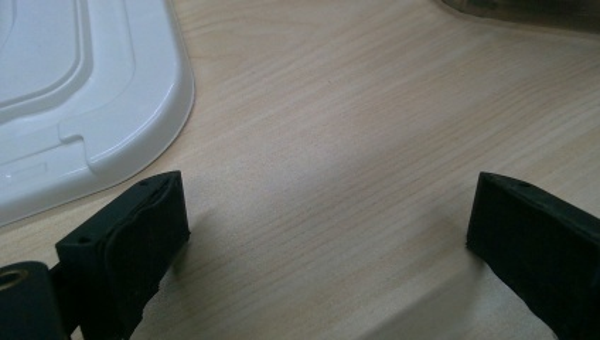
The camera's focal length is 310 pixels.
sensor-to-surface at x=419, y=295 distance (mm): 93
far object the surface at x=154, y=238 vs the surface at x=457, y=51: surface at x=457, y=51
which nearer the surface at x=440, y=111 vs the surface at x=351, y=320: surface at x=351, y=320
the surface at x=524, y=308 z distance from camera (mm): 90
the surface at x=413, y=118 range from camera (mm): 120
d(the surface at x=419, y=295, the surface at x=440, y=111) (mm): 71
